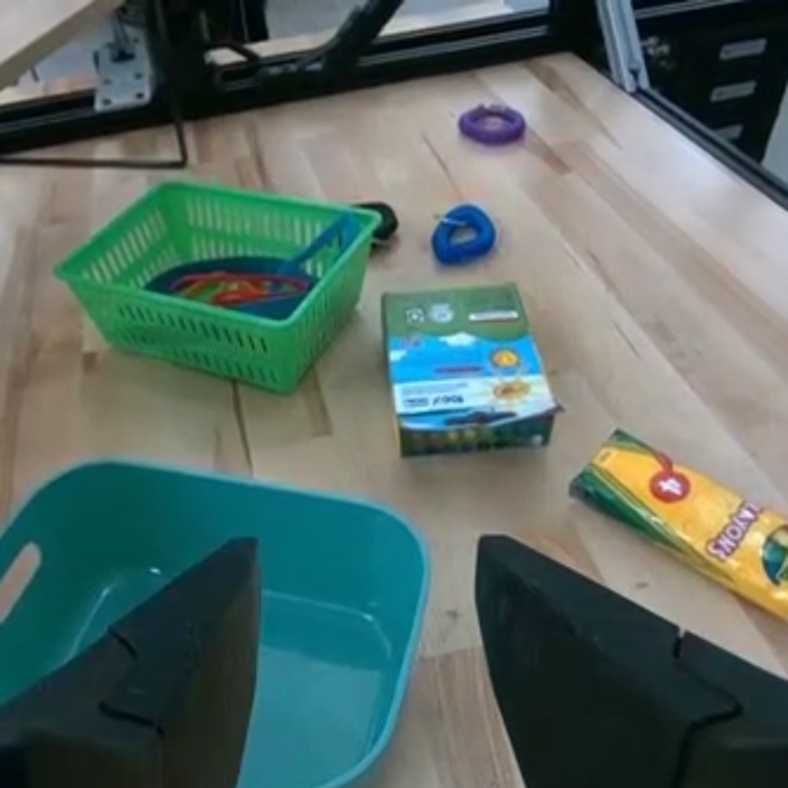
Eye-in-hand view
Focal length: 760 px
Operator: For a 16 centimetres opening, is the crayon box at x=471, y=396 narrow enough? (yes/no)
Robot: yes
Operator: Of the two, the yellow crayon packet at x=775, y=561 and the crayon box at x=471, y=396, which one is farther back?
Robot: the crayon box
